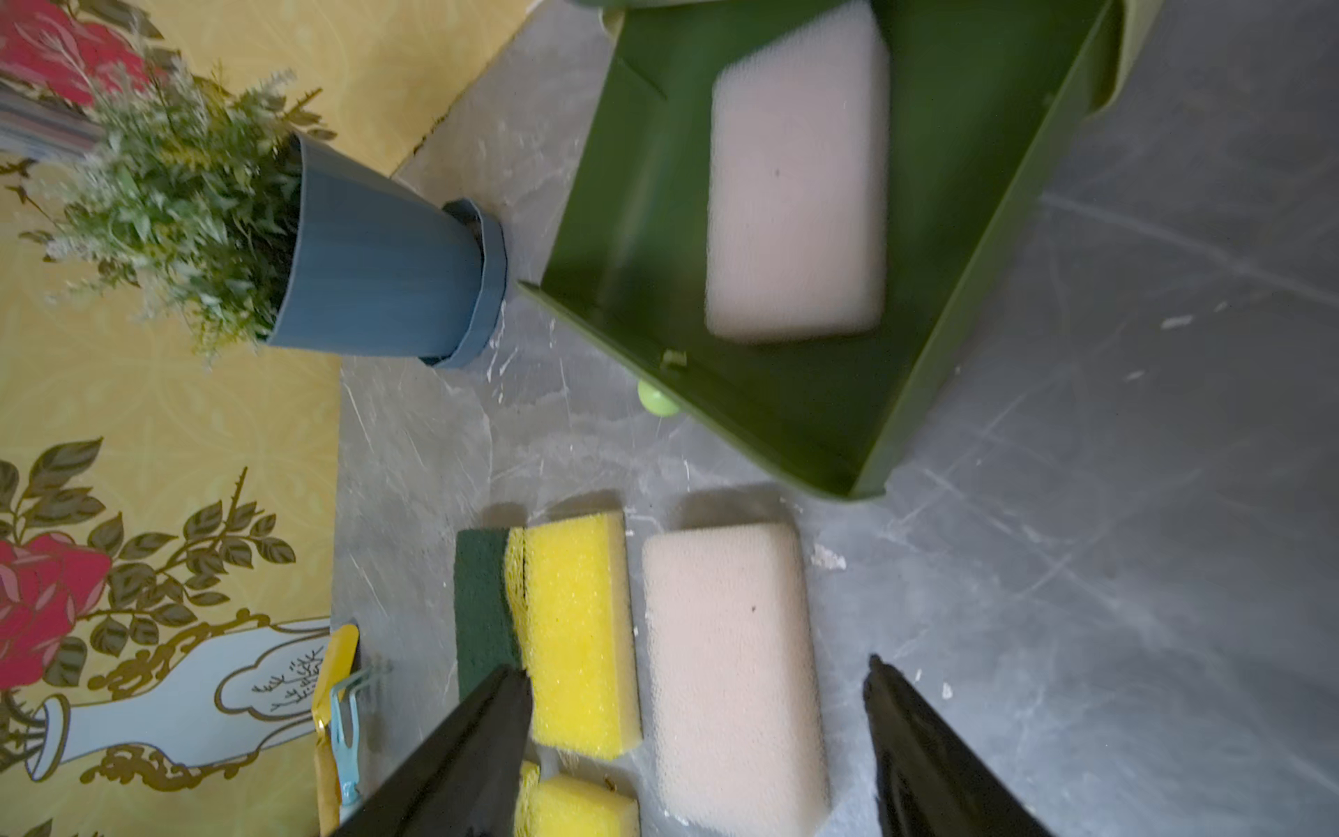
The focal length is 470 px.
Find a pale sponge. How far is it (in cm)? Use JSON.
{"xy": [736, 734], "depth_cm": 19.5}
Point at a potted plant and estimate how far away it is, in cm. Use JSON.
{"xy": [262, 236], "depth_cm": 29.3}
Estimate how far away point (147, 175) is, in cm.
25.3
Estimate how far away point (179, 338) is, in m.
0.514
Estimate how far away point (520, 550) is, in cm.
31.4
